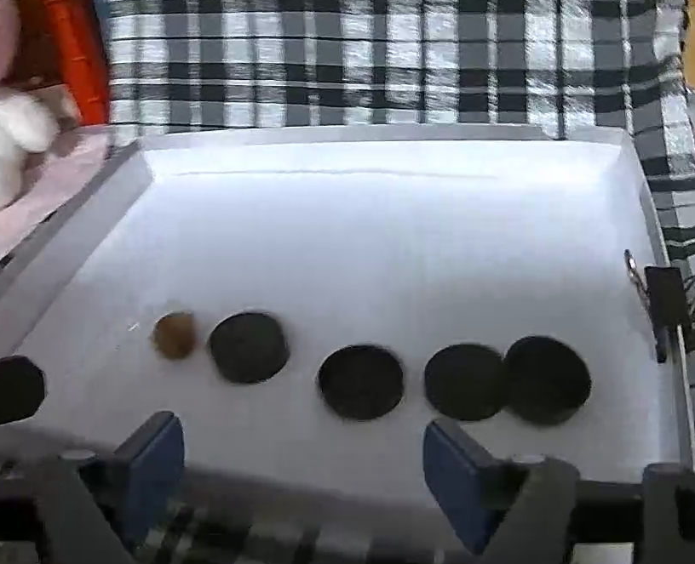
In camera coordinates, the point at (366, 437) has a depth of 229 mm.
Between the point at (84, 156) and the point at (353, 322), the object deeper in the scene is the point at (84, 156).
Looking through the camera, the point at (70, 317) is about 310 mm away.
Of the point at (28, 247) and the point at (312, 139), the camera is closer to the point at (28, 247).
